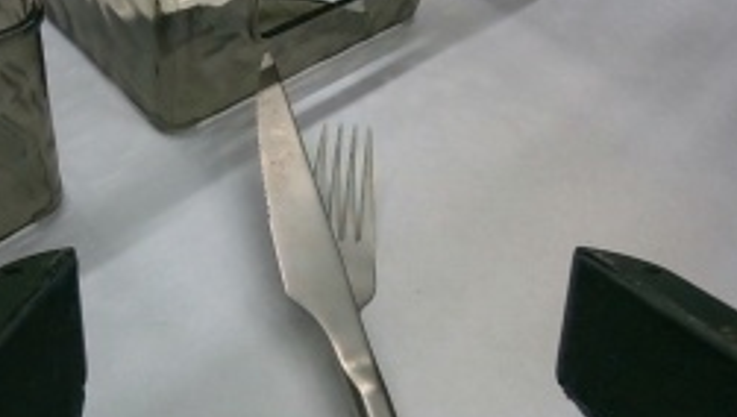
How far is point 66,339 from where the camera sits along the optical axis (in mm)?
82

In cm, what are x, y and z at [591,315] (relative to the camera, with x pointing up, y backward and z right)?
(-1.5, -9.3, 3.0)

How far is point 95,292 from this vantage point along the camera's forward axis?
0.19 metres

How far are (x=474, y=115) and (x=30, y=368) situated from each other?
0.774ft

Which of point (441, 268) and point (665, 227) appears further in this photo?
point (665, 227)

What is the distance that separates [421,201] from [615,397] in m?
0.16

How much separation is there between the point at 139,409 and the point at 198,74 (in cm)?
11.4

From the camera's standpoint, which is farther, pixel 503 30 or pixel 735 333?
pixel 503 30

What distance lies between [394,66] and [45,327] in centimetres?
23.6

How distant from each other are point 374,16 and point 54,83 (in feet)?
0.45

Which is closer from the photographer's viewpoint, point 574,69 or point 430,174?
point 430,174

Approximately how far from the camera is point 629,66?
33.8cm

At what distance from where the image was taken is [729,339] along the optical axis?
7.5 cm

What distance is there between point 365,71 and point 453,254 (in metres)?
0.10

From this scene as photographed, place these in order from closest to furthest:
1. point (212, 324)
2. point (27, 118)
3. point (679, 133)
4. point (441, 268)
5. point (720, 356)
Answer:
point (720, 356) < point (27, 118) < point (212, 324) < point (441, 268) < point (679, 133)

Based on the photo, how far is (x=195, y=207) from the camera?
216 mm

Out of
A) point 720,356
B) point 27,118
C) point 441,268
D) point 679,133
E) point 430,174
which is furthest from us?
point 679,133

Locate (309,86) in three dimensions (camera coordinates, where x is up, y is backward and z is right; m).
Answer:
(0.051, -0.269, -0.025)

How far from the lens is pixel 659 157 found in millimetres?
299

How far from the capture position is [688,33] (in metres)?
0.37

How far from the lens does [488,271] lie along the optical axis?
0.767ft

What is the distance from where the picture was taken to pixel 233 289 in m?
0.20

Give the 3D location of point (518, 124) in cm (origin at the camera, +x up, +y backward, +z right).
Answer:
(3.6, -28.8, 6.3)
